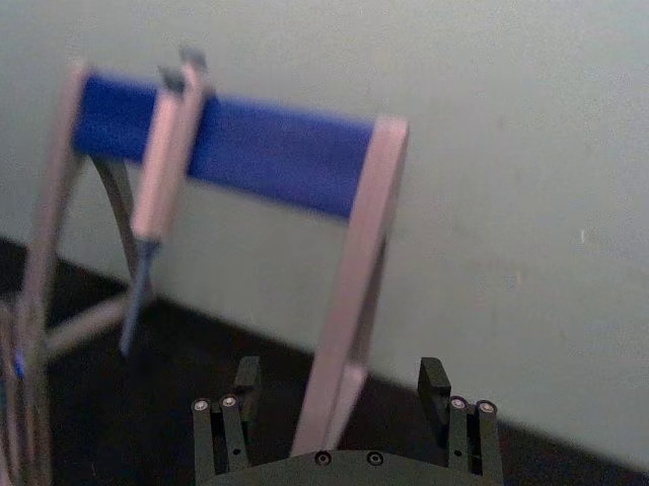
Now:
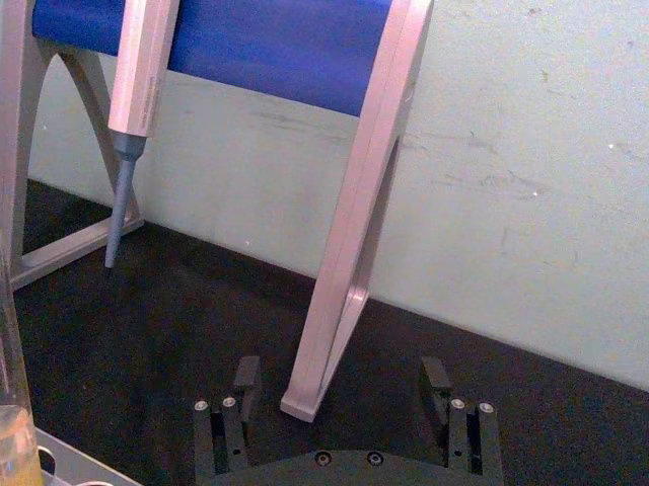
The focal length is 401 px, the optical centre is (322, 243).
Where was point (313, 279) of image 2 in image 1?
[315, 355]
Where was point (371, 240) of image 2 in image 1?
[367, 320]
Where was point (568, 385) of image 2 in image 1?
[568, 466]
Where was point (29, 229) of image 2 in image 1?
[52, 306]
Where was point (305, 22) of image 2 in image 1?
[303, 141]
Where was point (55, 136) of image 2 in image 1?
[82, 220]
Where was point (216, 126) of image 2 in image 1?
[227, 213]
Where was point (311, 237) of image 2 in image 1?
[313, 314]
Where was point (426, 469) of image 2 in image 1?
on the gripper
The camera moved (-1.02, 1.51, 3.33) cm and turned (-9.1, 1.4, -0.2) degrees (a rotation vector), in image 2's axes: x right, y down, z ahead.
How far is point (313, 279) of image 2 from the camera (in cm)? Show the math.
Same point in image 1: (315, 355)
Lens distortion: small
Without the rotation = (315, 355) rotated by (9.1, -1.4, 0.2) degrees = (305, 289)
Disparity in y = 289 - 279 = 10 px
Pixels from centre = 289 - 243 = 46 px
Depth = (focal length · move down - pixels from centre · move ahead) / disparity = (401 · 1.51 - 46 · 3.33) / 10 = (605.51 - 153.18) / 10 = 452.33 / 10 = 45.2 cm
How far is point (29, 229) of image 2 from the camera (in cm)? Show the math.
Same point in image 1: (52, 306)
Lens distortion: small
Without the rotation = (52, 306) rotated by (9.1, -1.4, 0.2) degrees = (41, 241)
Disparity in x = 41 - 29 = 12 px
Pixels from centre = 41 - 322 = -281 px
Depth = (focal length · move right - pixels from centre · move ahead) / disparity = (401 · (-1.02) - (-281) · 3.33) / 12 = (-409.02 - (-935.73)) / 12 = 526.71 / 12 = 43.9 cm
